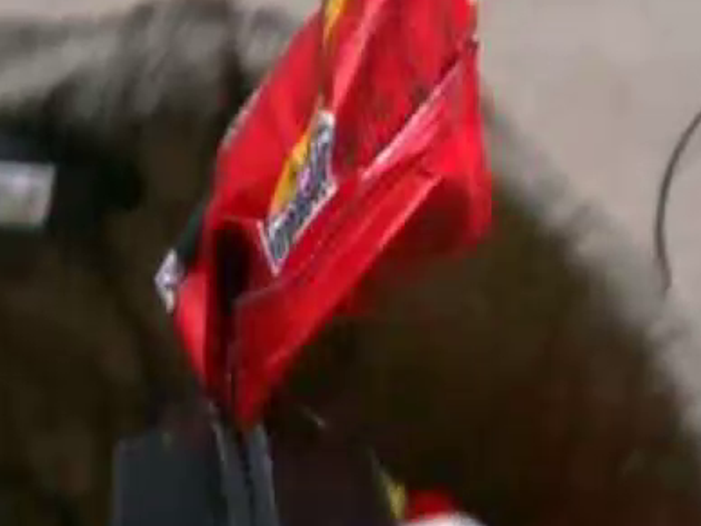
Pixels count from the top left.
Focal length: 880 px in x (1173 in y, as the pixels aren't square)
Operator: Give me the depth of pixel column 495, row 64.
A: 1.94 metres
B: 1.34 metres
Robot: B
Operator: Depth ordering question: pixel column 548, row 65 in front of pixel column 642, row 212 relative to the camera?
A: Yes
B: No
Robot: B
Operator: From this vantage point, how far off is pixel column 526, row 100?
A: 2.50 metres
B: 4.92 metres
C: 1.27 metres
D: 9.69 metres
Robot: C
Operator: camera to pixel column 644, row 116 distance pls
A: 3.06 metres
B: 1.97 metres
C: 4.76 metres
D: 1.27 metres
Robot: D
